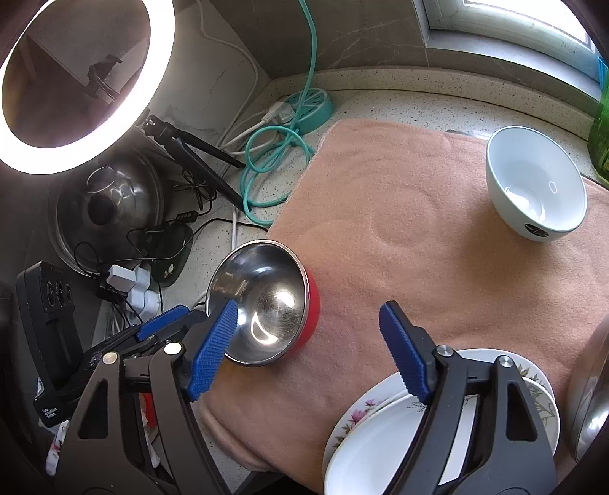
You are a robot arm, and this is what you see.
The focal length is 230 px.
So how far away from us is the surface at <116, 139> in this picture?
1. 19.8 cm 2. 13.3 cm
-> 1
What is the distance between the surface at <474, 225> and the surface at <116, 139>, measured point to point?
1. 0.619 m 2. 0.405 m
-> 2
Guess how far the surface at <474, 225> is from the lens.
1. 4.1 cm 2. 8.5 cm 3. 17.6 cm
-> 3
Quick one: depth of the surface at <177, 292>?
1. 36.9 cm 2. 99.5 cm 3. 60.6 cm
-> 1
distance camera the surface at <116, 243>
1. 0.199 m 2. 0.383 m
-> 2
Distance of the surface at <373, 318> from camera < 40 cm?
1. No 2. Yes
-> 2
